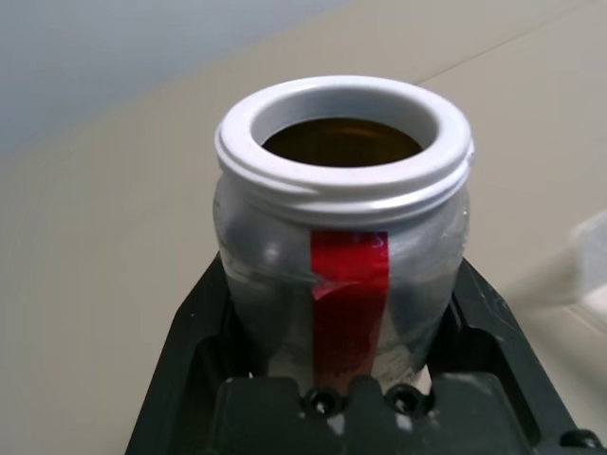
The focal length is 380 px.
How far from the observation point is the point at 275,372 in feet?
0.277

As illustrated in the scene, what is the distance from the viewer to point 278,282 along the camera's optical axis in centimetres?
6.7

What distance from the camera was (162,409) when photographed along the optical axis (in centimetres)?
6.4

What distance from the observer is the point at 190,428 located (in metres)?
0.066

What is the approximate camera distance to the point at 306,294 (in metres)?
0.066

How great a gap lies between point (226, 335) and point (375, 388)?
3.4cm

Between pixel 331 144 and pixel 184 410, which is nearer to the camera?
pixel 184 410

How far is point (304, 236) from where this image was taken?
64mm

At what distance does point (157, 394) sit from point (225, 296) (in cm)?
2.6

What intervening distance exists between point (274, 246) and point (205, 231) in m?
0.261

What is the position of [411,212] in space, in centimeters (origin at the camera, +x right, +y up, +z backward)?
(1.8, 0.3, -6.2)

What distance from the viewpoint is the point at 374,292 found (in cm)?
6.4

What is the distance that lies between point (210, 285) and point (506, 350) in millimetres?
65

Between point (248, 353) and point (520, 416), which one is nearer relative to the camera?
point (520, 416)

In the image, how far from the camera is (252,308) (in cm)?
7.6

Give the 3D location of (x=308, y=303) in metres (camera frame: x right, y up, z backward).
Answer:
(0.001, -0.013, -0.067)

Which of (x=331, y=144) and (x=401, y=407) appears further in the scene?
(x=331, y=144)

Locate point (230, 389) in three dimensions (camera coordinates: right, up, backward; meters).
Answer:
(-0.012, -0.027, -0.063)

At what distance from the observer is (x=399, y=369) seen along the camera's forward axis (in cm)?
8.3

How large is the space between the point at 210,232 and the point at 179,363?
247 mm

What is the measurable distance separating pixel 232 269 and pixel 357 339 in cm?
2.8
